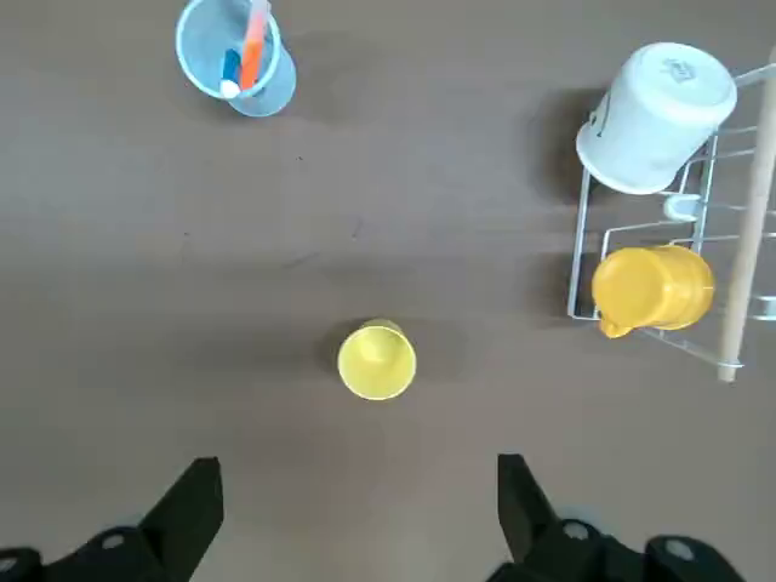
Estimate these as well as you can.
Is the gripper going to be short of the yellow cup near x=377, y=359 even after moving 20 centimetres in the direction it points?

yes

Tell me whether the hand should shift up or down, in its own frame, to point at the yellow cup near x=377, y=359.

down

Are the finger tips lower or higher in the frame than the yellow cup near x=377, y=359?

lower

